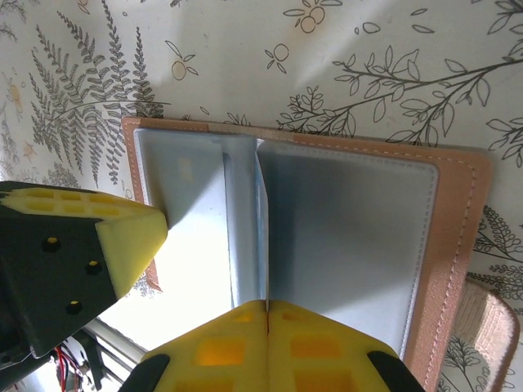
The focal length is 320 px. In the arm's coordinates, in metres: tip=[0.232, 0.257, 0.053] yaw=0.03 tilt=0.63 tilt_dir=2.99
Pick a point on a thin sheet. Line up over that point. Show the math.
Thin sheet: pixel (262, 220)
Where the gripper would land: (321, 263)
Gap right in the picture ≈ -0.026 m
Gap up in the picture ≈ 0.013 m
Picture right, in the arm's axes = (cos(yaw), sin(yaw)) = (cos(0.03), sin(0.03)) = (1.000, 0.030)
Picture up, in the arm's axes = (-sin(yaw), cos(yaw)) = (-0.030, 1.000)
Move = gap right * picture right + gap up * picture up = -0.026 * (1.000, 0.030) + 0.013 * (-0.030, 1.000) = (-0.026, 0.012) m
Target = tip + move = (0.232, 0.257) + (-0.026, 0.012) = (0.206, 0.269) m
Length of the move = sqrt((-0.026)^2 + 0.012^2) = 0.029 m
Lined up to begin with (within 0.02 m)? 0.029 >= 0.02, so no
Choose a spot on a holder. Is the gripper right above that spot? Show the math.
Holder: pixel (453, 245)
Where the gripper would land: (321, 263)
Gap right in the picture ≈ 0.042 m
Gap up in the picture ≈ 0.019 m
Picture right, in the arm's axes = (cos(yaw), sin(yaw)) = (cos(0.03), sin(0.03)) = (1.000, 0.030)
Picture up, in the arm's axes = (-sin(yaw), cos(yaw)) = (-0.030, 1.000)
Move = gap right * picture right + gap up * picture up = 0.042 * (1.000, 0.030) + 0.019 * (-0.030, 1.000) = (0.041, 0.020) m
Target = tip + move = (0.232, 0.257) + (0.041, 0.020) = (0.273, 0.277) m
Length of the move = sqrt(0.041^2 + 0.020^2) = 0.046 m
Lined up (within 0.02 m)? 0.046 >= 0.02, so no
